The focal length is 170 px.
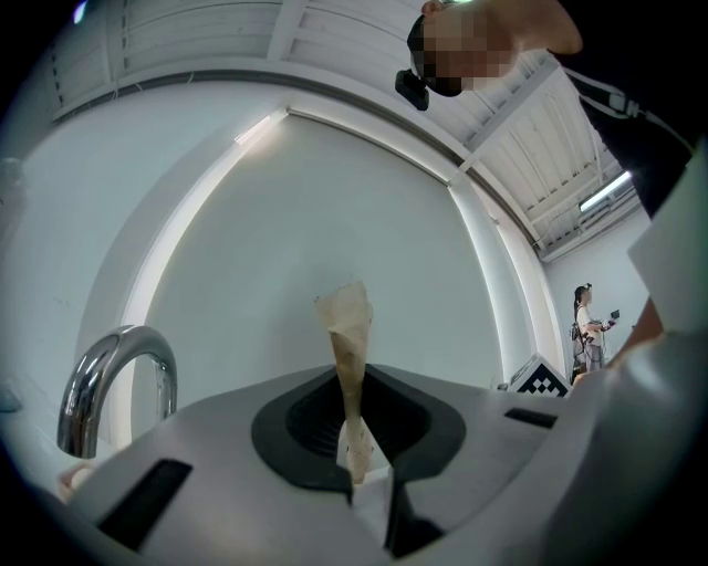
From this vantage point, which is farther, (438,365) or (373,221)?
(373,221)

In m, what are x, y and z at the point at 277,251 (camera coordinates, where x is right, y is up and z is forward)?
(-0.225, 0.093, 0.462)

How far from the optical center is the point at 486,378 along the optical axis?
0.621 meters

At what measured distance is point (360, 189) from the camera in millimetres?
758

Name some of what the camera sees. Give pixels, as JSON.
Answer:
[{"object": "tan packet", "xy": [349, 354]}]

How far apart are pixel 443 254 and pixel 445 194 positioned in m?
0.886

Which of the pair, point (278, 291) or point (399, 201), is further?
point (399, 201)

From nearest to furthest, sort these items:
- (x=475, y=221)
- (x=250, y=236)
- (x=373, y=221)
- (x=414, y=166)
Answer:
(x=250, y=236) → (x=373, y=221) → (x=475, y=221) → (x=414, y=166)

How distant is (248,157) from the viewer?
22.19 inches

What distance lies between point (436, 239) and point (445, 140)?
3.835 ft

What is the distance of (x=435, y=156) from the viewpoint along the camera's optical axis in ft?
3.959

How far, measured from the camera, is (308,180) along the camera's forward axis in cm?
64.1

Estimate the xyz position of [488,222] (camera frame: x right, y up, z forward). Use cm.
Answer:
(103.4, 46.4, 104.1)

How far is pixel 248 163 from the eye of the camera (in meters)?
0.553

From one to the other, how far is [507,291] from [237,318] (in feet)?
4.395

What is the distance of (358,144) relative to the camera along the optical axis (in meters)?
1.027

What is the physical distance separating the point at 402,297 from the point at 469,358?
0.444 meters

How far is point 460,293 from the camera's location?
0.762 m
